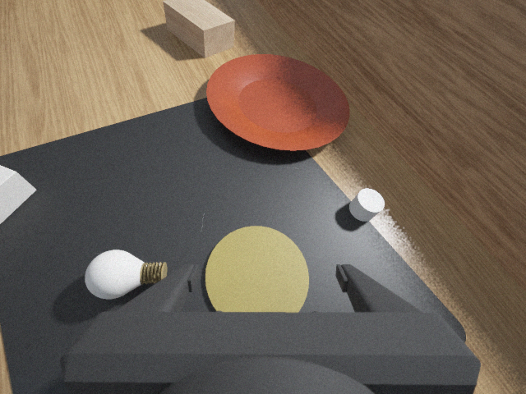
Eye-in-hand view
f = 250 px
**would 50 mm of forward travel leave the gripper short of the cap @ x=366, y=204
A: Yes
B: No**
A

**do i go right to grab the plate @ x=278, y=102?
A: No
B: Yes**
B

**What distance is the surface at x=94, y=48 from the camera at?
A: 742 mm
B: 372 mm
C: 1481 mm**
B

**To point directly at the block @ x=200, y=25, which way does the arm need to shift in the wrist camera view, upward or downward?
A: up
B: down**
A

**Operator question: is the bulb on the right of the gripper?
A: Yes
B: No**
B

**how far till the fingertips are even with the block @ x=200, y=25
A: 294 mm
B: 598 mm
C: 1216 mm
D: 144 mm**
A

